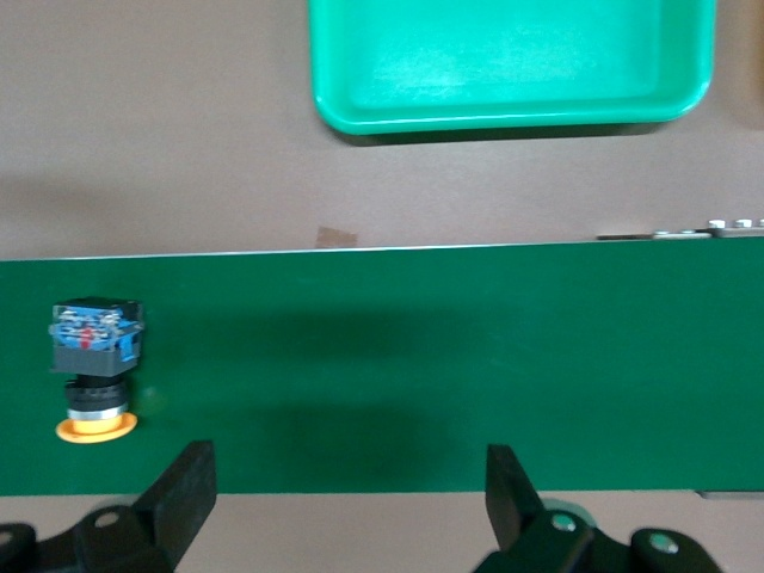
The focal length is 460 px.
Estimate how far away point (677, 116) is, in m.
0.293
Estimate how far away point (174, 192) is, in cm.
33.7
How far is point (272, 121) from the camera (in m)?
0.327
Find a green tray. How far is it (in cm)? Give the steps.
Pixel: (399, 65)
Endpoints: (313, 66), (710, 66)
Span in the image = 710 - 313 = 397 px
Real span ≈ 25.2 cm
Distance from the camera = focal length * real span / span in the image = 460 * 25.2 / 397 = 29.2 cm
